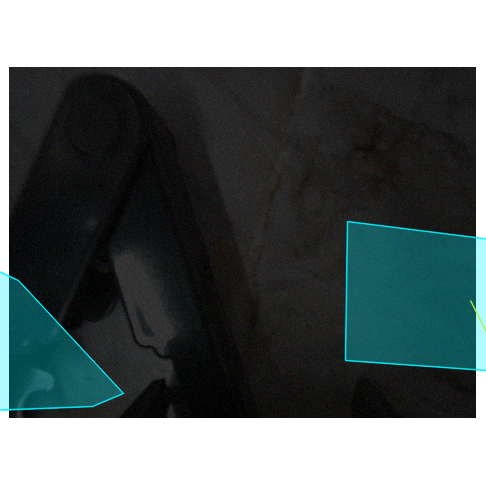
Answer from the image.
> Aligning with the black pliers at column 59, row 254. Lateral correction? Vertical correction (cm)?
Left 6.2 cm; up 4.9 cm
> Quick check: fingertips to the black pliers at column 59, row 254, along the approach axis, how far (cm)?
0.7 cm
